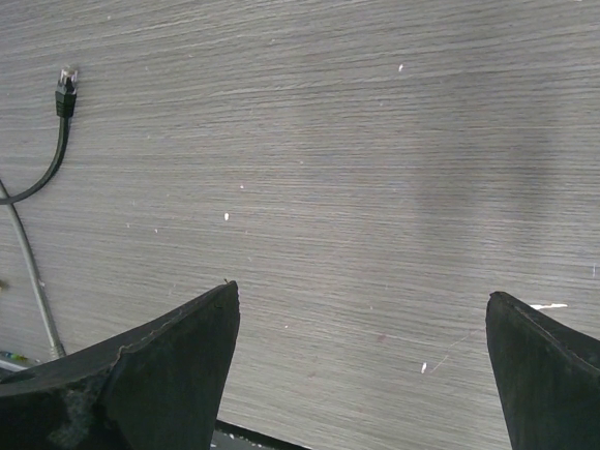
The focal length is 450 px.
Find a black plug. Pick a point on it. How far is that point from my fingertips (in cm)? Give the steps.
Where the fingertips would meet: pixel (357, 296), depth ≈ 14.9 cm
Black plug: pixel (66, 86), depth ≈ 37.9 cm
Forward = object depth − fingertip depth = 37.9 − 14.9 = 23.0 cm
Right of the fingertips ≈ -25.4 cm
Down from the fingertips ≈ -15.3 cm
Straight-line distance = √(forward² + right² + down²) = √(23.0² + (-25.4)² + (-15.3)²) = 37.5 cm
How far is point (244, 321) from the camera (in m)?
0.365
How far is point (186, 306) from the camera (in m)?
0.122
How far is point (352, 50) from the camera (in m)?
0.277
